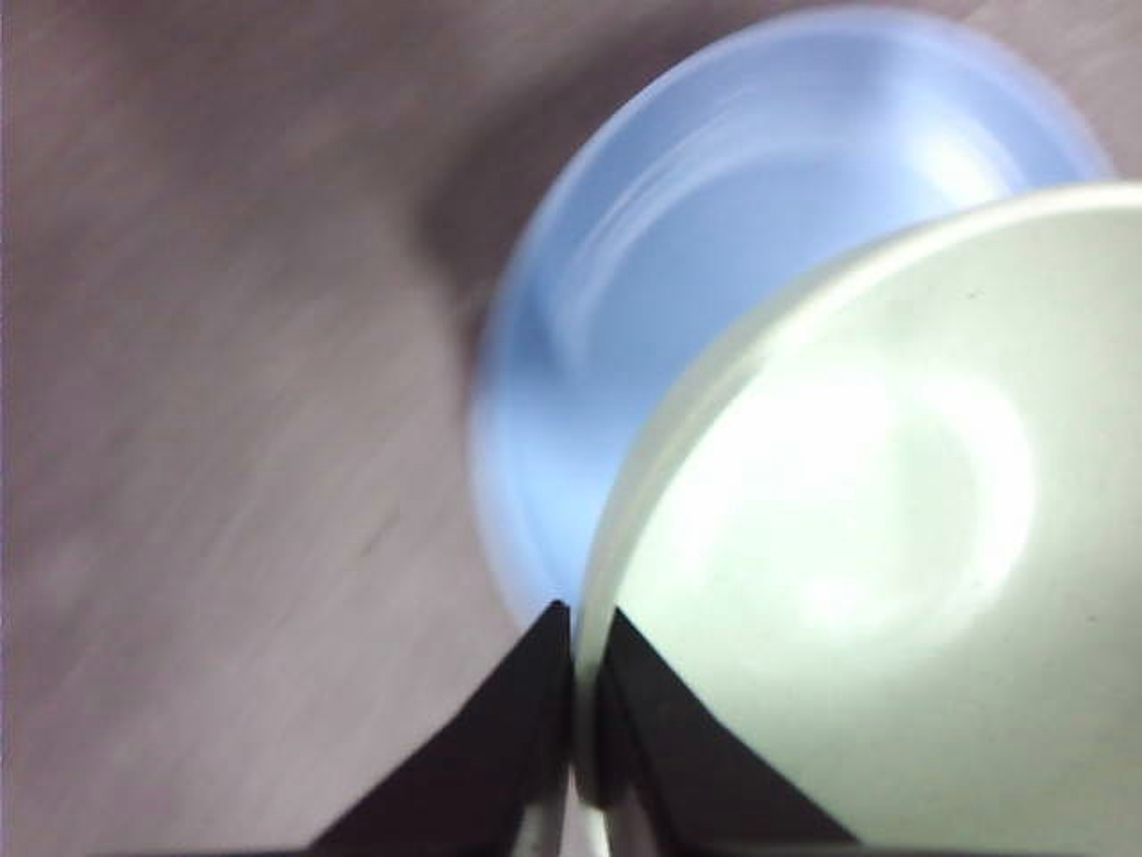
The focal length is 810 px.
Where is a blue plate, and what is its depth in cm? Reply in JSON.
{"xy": [589, 356], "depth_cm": 22.8}
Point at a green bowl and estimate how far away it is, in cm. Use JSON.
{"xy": [877, 572], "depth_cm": 15.7}
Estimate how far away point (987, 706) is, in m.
0.157
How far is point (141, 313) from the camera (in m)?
0.209
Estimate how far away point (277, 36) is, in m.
0.206
